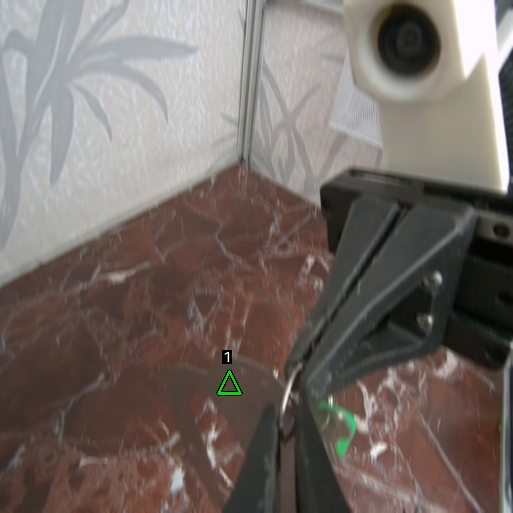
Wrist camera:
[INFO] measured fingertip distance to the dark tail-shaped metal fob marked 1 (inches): 12.5
